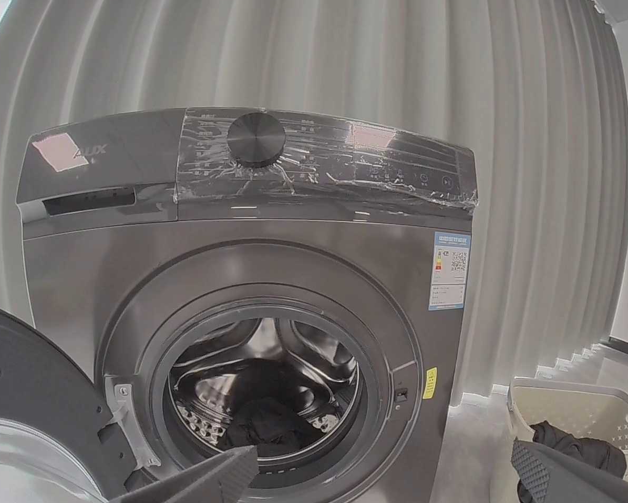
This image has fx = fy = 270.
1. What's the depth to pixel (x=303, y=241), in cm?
31.4 centimetres.
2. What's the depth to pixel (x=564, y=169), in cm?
96.9 centimetres.
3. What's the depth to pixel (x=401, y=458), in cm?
36.1 centimetres.
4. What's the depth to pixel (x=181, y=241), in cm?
29.2 centimetres.
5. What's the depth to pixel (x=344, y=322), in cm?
33.5 centimetres.
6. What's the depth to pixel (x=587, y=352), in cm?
125.1 centimetres.
